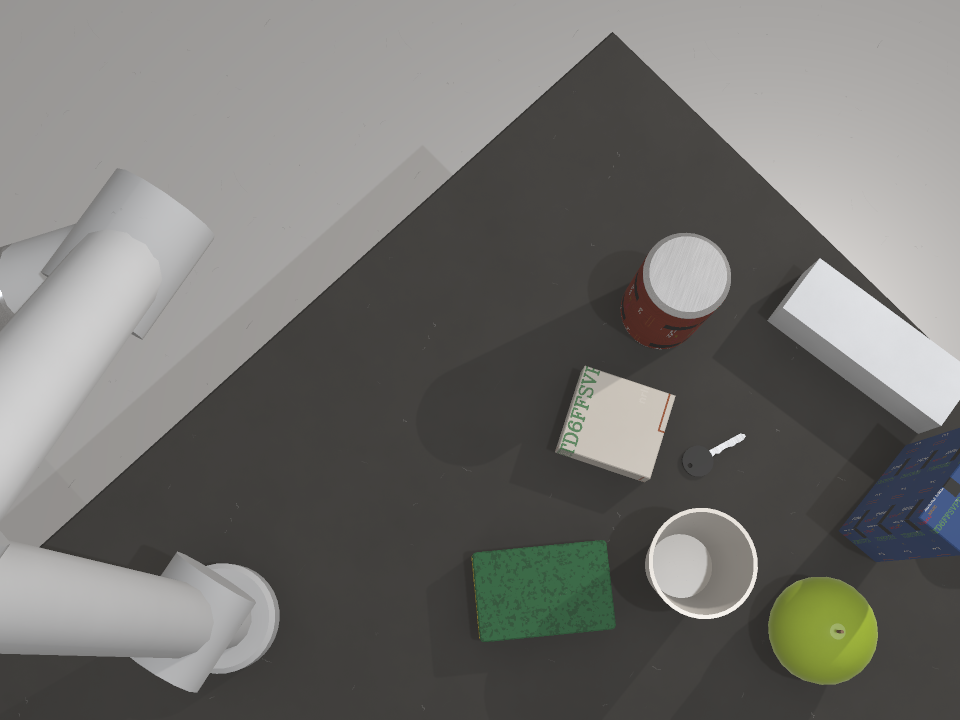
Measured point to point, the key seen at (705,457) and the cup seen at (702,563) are 9 centimeters apart.
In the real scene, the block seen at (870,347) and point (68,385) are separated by 66 centimeters, point to point.
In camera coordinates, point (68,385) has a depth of 53 centimeters.
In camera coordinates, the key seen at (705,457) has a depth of 100 centimeters.
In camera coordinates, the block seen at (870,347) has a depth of 98 centimeters.
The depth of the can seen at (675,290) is 90 centimeters.
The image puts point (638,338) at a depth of 101 centimeters.
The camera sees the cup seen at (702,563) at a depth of 98 centimeters.
